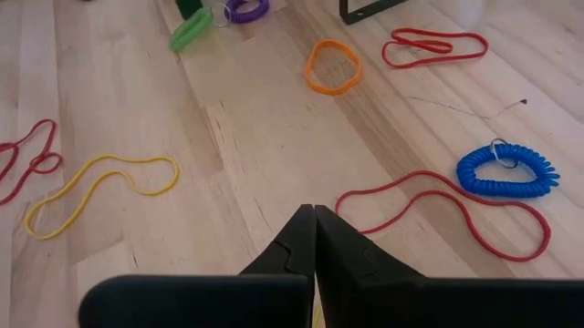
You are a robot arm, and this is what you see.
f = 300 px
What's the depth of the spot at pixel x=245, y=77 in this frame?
The depth is 11 in.

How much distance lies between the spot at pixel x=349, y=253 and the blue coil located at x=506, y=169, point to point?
Roughly 8 in in a straight line.

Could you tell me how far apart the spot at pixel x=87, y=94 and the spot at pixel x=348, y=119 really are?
I get 11 in.

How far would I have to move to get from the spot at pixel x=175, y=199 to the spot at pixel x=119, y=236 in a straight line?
Close to 2 in.

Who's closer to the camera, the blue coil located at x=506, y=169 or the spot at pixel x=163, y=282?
I'd say the spot at pixel x=163, y=282.

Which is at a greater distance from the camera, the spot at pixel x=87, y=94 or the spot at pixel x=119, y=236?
Farther: the spot at pixel x=87, y=94

